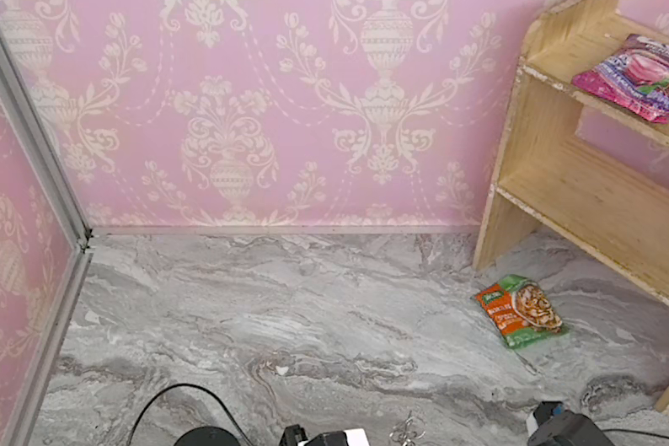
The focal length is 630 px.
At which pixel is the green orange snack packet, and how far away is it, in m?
(517, 308), 1.103 m
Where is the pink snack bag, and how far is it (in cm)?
(655, 80), 76.1 cm
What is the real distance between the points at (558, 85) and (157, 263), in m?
0.768
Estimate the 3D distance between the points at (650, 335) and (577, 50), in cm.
50.2
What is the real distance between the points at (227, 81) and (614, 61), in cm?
59.0
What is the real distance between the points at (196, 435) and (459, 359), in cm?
61.7
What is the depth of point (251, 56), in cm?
99.3
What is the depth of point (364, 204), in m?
1.232
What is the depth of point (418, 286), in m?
1.150
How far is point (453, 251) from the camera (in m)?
1.210
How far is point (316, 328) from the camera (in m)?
1.087
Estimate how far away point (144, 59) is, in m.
1.002
